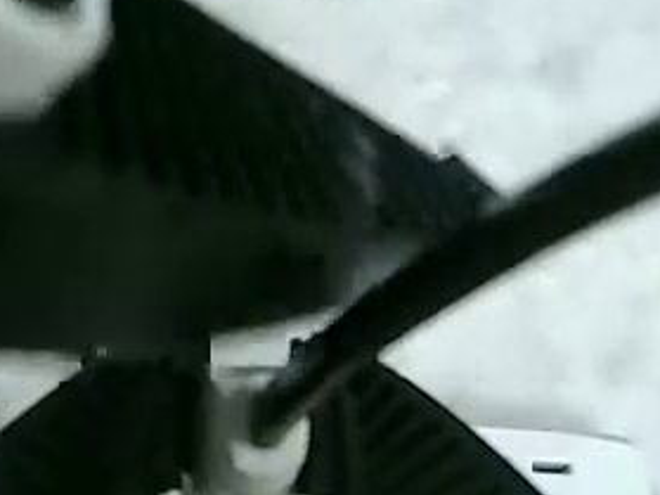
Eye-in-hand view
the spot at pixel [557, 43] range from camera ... 0.273 metres
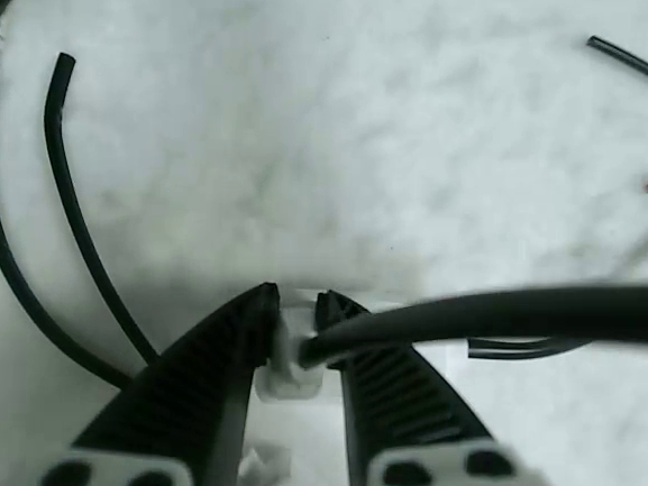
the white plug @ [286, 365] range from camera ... 0.123 metres
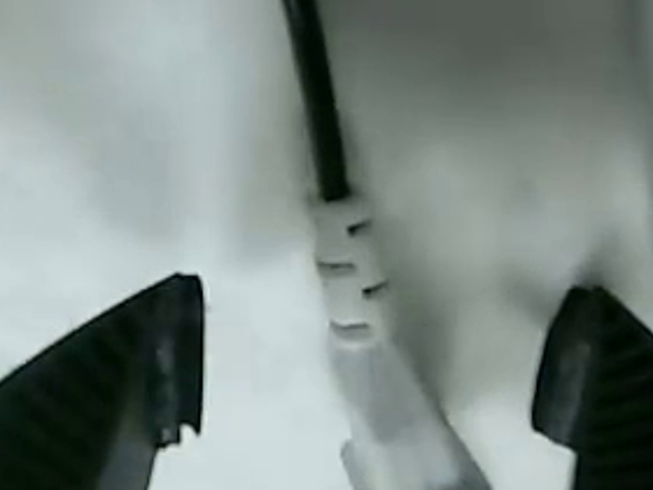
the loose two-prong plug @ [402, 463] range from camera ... 0.136 metres
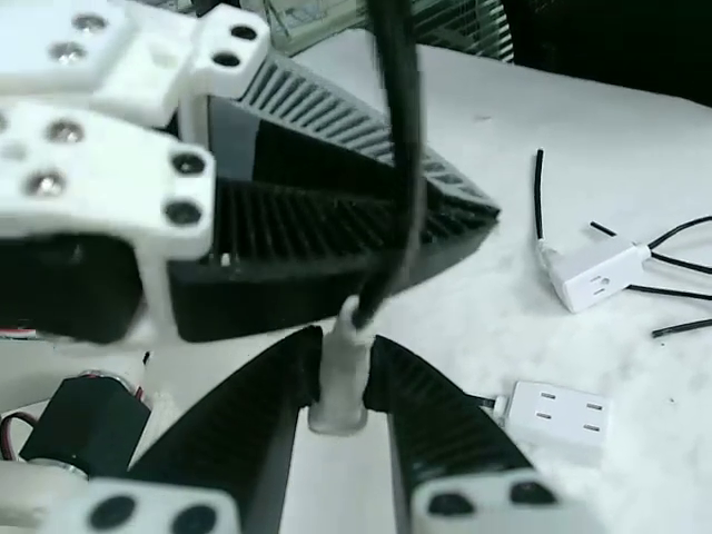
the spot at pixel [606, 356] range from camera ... 0.291 metres
